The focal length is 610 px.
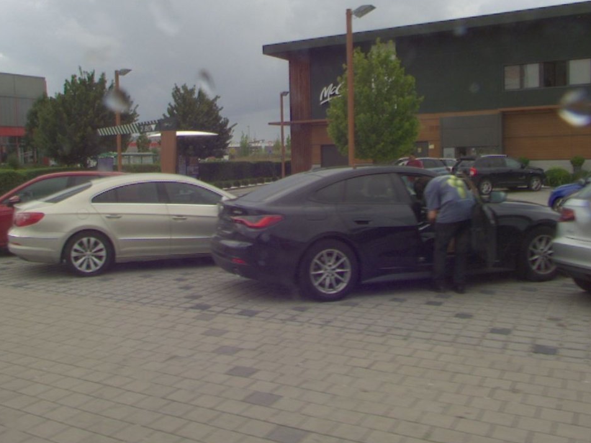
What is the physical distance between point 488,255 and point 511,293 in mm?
821

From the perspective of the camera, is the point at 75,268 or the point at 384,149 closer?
the point at 75,268

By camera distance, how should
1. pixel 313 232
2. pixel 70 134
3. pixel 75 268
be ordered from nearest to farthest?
1. pixel 313 232
2. pixel 75 268
3. pixel 70 134

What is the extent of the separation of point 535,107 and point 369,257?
3330cm

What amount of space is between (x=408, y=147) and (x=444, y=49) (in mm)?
21074

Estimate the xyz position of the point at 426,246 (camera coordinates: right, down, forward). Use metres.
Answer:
(1.49, 0.27, 7.23)

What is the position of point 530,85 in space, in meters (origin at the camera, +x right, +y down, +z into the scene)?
(13.87, -7.78, 37.01)

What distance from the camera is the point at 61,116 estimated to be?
31305mm

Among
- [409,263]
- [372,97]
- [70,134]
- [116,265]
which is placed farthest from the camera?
[70,134]

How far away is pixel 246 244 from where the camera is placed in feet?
21.7

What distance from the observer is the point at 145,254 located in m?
8.71

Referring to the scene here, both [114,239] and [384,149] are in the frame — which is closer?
[114,239]

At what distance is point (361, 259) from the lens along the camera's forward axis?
274 inches

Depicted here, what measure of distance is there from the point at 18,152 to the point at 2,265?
68696 mm

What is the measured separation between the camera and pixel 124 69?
2765 cm

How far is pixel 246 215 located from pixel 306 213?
26.2 inches

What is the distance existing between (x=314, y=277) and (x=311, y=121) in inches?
1400

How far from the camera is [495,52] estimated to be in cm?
3738

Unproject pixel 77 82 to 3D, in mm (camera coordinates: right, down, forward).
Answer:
(-12221, -7449, 32930)

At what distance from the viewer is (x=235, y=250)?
6.69 m

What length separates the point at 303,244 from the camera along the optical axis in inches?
261

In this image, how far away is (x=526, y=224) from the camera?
7.68 metres
